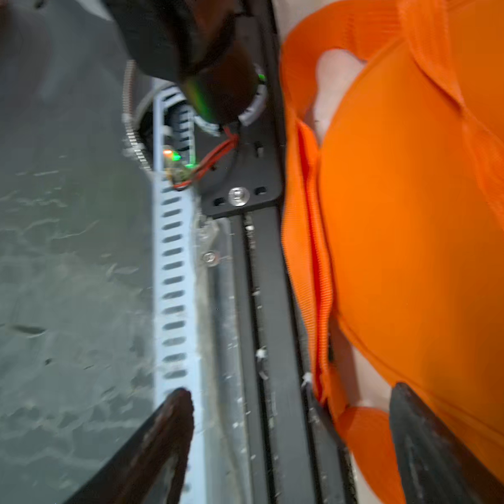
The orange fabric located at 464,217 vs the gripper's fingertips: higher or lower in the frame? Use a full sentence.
In the frame, the orange fabric located at 464,217 appears higher than the gripper's fingertips.
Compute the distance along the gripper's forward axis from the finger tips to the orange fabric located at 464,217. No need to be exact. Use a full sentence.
Measured along the approach axis, the fingertips are short of the orange fabric located at 464,217 by 10 cm.
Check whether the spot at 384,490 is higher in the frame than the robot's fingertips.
No.
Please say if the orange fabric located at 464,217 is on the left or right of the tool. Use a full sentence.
Aligning the TCP with the orange fabric located at 464,217 requires a shift to the right.
